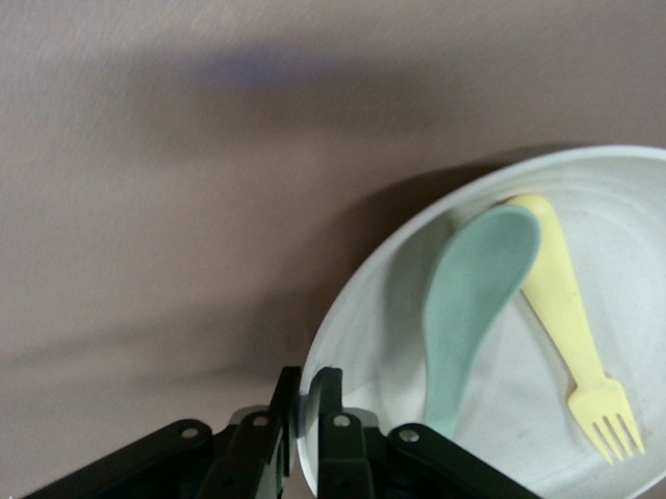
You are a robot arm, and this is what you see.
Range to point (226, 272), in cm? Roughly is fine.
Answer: About 14 centimeters.
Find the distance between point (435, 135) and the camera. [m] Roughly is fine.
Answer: About 0.14 meters.
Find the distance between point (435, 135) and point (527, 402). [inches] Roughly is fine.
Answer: About 6 inches.
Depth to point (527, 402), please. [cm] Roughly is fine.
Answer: About 20 centimeters.
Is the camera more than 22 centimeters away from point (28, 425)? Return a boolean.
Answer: False
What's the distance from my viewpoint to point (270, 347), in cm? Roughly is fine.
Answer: About 16 centimeters.
